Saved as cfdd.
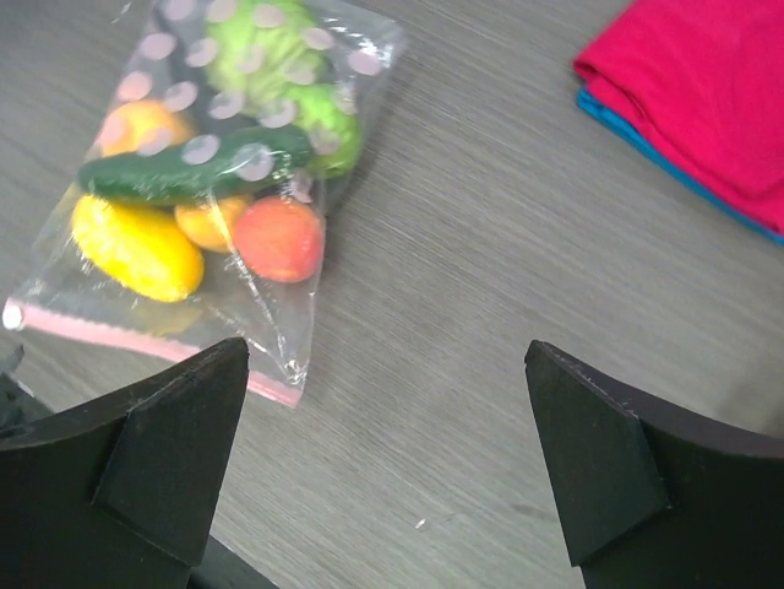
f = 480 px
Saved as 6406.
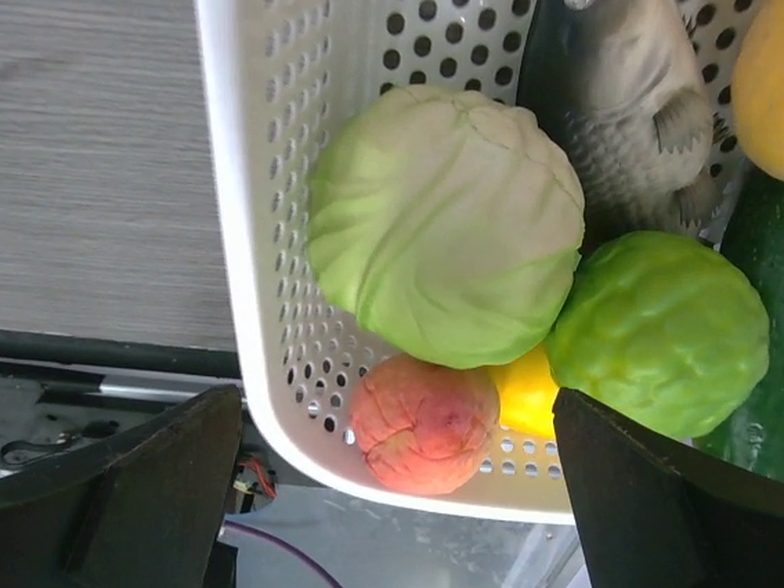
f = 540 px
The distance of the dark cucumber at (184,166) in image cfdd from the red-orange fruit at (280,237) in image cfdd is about 0.077 m.
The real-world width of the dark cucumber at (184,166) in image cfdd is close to 0.042 m.
